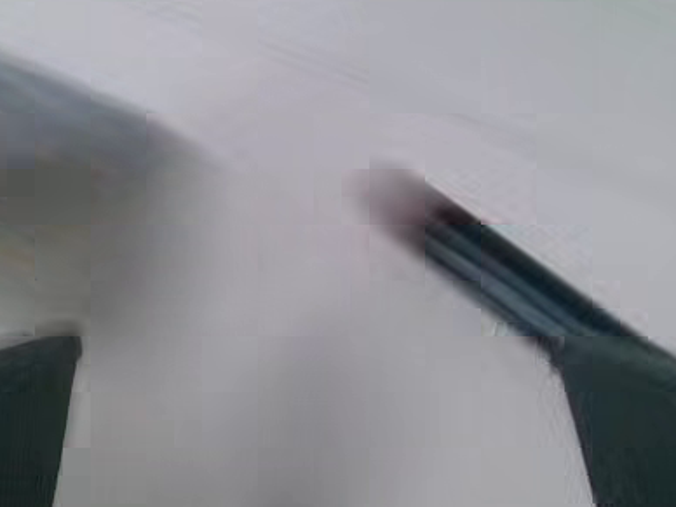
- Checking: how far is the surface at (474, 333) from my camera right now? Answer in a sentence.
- That's 20.1 cm.
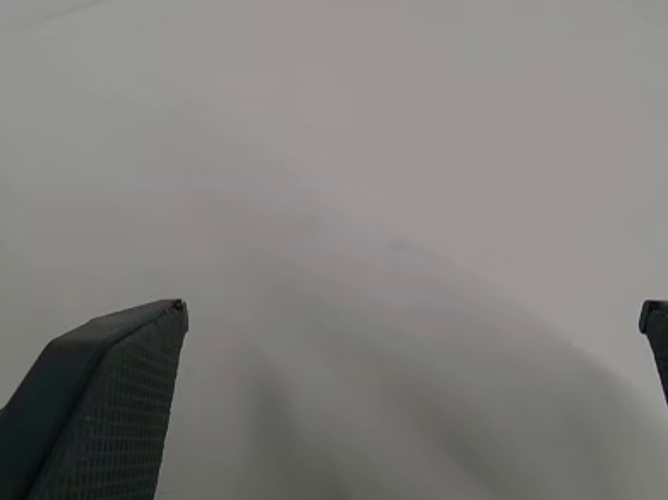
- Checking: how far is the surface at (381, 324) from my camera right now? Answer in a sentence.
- That's 15.1 cm.
